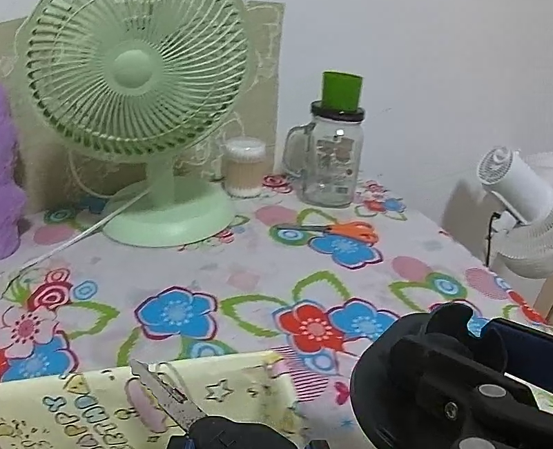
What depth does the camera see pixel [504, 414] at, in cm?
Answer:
7.4 cm
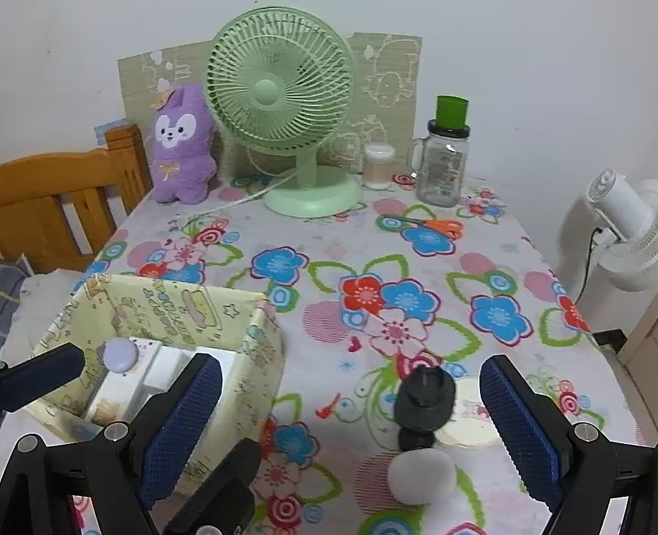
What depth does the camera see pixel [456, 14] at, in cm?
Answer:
48.4 cm
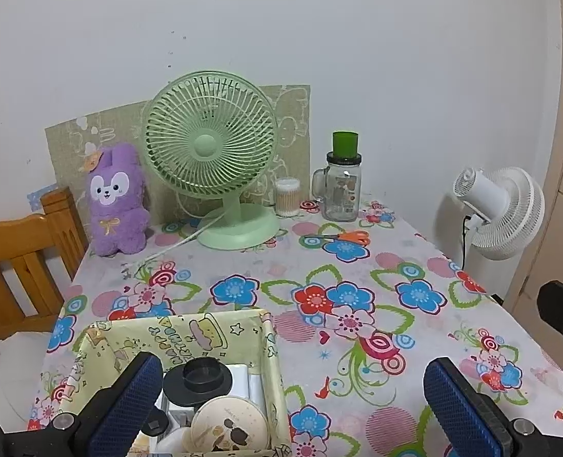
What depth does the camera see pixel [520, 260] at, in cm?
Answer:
115.6 cm
